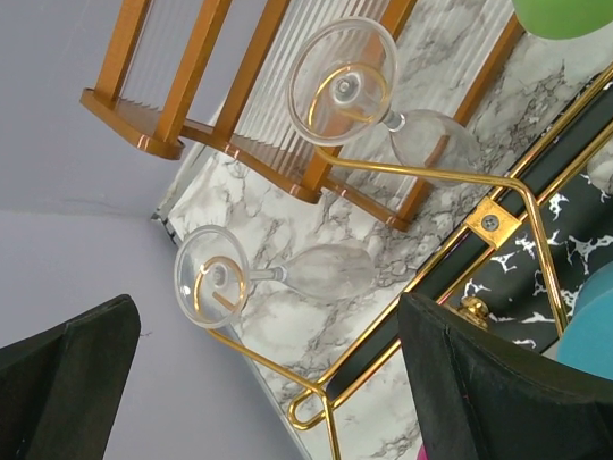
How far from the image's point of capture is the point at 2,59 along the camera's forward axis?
45.4 cm

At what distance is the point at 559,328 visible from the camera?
178 mm

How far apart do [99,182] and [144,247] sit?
0.411ft

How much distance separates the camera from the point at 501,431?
0.080 metres

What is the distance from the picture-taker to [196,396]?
57.0 cm

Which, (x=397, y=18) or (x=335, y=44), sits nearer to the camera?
(x=335, y=44)

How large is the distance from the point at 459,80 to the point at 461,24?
0.060m

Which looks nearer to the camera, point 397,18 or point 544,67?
point 397,18

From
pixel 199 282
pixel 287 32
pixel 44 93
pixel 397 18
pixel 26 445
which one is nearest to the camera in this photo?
pixel 26 445

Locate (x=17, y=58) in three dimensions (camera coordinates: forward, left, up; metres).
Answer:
(0.461, 0.305, 0.181)

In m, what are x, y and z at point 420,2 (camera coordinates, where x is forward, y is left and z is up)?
(0.515, -0.129, 0.256)

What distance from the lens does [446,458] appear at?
0.106 m

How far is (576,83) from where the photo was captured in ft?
1.410

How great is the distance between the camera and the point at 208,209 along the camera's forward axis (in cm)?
69.1

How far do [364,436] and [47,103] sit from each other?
1.807 feet

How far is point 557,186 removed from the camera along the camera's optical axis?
185mm

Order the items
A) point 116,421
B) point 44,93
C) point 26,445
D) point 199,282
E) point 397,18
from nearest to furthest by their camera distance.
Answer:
1. point 26,445
2. point 199,282
3. point 397,18
4. point 116,421
5. point 44,93

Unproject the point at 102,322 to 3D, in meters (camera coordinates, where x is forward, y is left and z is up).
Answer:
(0.116, 0.055, -0.025)

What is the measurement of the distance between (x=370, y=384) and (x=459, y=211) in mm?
227

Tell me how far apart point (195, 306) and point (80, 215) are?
0.467 meters

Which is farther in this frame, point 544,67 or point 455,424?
point 544,67

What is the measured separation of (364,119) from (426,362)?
14.9 centimetres

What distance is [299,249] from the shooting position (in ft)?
1.950
